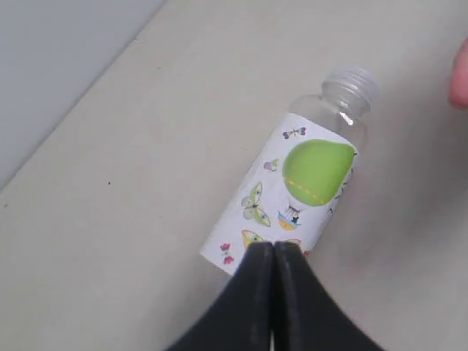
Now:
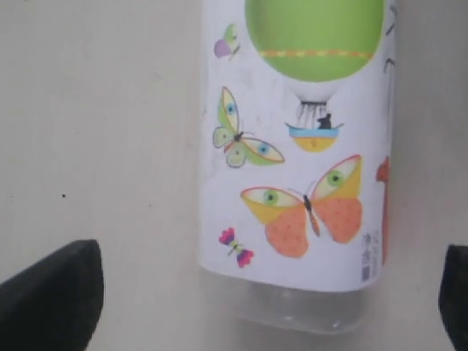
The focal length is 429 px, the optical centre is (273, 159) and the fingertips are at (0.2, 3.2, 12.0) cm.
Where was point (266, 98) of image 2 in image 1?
[276, 196]
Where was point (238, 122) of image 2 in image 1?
[258, 199]
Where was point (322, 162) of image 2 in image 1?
[285, 235]
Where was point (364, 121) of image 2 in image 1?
[309, 227]
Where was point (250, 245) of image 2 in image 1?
[233, 255]
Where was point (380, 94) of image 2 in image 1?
[320, 221]
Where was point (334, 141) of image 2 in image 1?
[294, 229]
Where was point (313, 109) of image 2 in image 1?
[292, 212]
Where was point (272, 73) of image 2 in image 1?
[284, 188]
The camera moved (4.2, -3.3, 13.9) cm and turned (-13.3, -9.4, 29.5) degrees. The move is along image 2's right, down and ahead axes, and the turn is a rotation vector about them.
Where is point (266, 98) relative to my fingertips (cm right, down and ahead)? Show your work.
Match in image 1: (276, 196)
Lens distortion: small
With the camera's turn undone = (276, 196) rotated by (13.3, 9.4, -29.5) degrees = (337, 75)
Parallax in x = 337 - 266 = 71 px
Pixels from centre = 337 - 273 = 64 px
Depth = (focal length · move right - pixels from centre · move ahead) / parallax = (429 · 4.2 - 64 · 13.9) / 71 = (1801.8 - 889.6) / 71 = 912.2 / 71 = 12.8 cm
Right of the camera = (x - centre x) · depth / focal length = (266 - 273) · 12.8 / 429 = -0.2 cm
Down from the camera = (y - centre y) · depth / focal length = (98 - 159) · 12.8 / 429 = -1.8 cm
From the fingertips = (right, down, depth) - fingertips = (-0.2, -1.8, 12.8) - (0.2, 3.2, 12.0) = (-0.4, -5.0, 0.8) cm
Between the fingers? no
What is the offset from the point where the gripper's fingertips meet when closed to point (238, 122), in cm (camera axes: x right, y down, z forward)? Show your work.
Match in image 1: (258, 199)
Lens distortion: small
With the camera's turn undone = (258, 199) rotated by (13.3, 9.4, -29.5) degrees = (323, 87)
Parallax in x = 323 - 238 = 85 px
Pixels from centre = 323 - 273 = 50 px
Depth = (focal length · move right - pixels from centre · move ahead) / parallax = (429 · 4.2 - 50 · 13.9) / 85 = (1801.8 - 695) / 85 = 1106.8 / 85 = 13.0 cm
Right of the camera = (x - centre x) · depth / focal length = (238 - 273) · 13.0 / 429 = -1.1 cm
Down from the camera = (y - centre y) · depth / focal length = (122 - 159) · 13.0 / 429 = -1.1 cm
From the fingertips = (right, down, depth) - fingertips = (-1.1, -1.1, 13.0) - (0.2, 3.2, 12.0) = (-1.3, -4.3, 1.0) cm
Between the fingers? no
